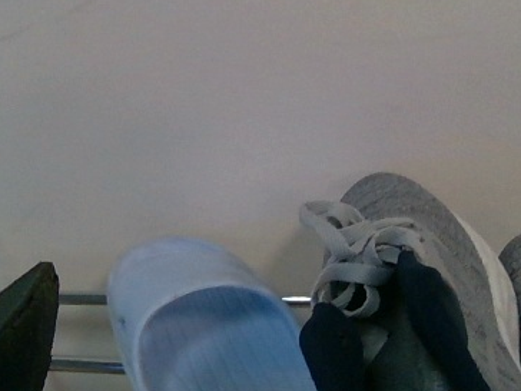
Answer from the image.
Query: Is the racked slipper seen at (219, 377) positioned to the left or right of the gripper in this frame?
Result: Left.
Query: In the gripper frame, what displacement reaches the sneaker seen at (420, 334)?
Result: Right by 4.6 centimeters / down by 6.8 centimeters / forward by 5.1 centimeters.
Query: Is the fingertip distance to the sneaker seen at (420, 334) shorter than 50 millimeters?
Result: No.
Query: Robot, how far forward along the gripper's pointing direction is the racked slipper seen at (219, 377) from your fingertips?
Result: 13.0 centimeters.
